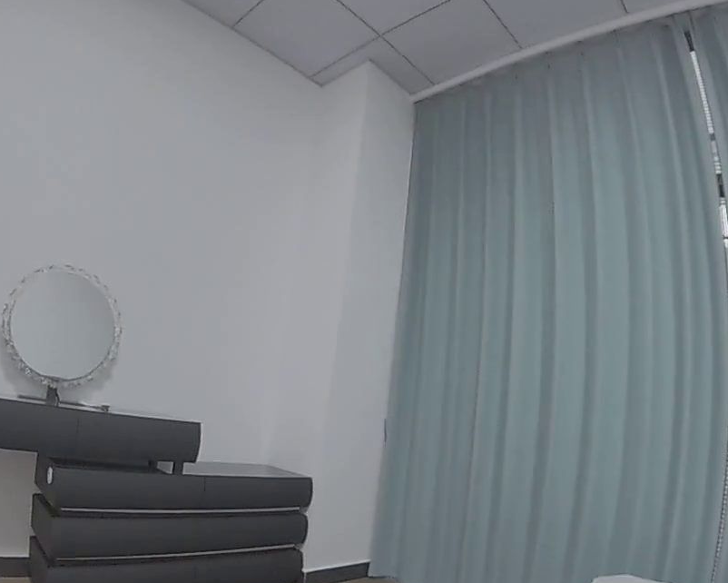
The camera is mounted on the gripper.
<question>At what distance from the camera does the surface at [495, 26] appear? (Unit: feet)</question>
<answer>7.8</answer>
<question>In this image, which is closer: the surface at [346, 520] or the surface at [588, 418]?</question>
<answer>surface at [588, 418]</answer>
<question>i need the depth for the surface at [591, 2]
(Unit: feet)</question>
<answer>6.8</answer>
